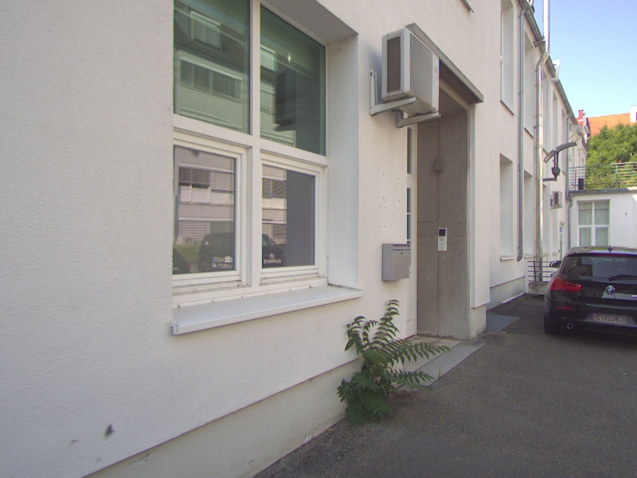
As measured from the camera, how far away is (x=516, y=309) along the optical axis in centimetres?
875

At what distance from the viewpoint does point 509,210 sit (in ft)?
35.1

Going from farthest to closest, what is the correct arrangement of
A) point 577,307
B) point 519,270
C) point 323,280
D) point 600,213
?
point 600,213 > point 519,270 > point 577,307 > point 323,280

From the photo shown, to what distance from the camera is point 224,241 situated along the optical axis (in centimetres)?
290

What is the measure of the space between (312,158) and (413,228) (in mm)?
3298

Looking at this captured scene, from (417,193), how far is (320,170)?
3.13 metres

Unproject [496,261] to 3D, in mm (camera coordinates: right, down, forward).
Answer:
(4181, 507, 9516)

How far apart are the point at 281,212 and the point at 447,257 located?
3229 millimetres

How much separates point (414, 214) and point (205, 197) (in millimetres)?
4396

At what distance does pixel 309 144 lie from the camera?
3.79m

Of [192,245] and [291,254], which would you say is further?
[291,254]

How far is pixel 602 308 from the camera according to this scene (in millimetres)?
5725

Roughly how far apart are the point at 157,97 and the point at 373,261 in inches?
91.6

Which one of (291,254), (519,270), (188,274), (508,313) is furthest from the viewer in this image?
(519,270)

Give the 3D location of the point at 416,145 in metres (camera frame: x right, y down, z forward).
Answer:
(1.53, -1.40, 6.36)

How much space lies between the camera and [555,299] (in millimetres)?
6209

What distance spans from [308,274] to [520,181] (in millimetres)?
11624

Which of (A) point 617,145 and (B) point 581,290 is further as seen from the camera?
(A) point 617,145

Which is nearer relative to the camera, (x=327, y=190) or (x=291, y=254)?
(x=327, y=190)

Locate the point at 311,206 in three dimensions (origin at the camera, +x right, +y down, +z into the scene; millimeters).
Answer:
(-58, -283, 3661)

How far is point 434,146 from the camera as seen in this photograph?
20.4 feet

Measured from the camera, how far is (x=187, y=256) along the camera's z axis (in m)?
2.59

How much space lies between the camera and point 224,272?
283 cm
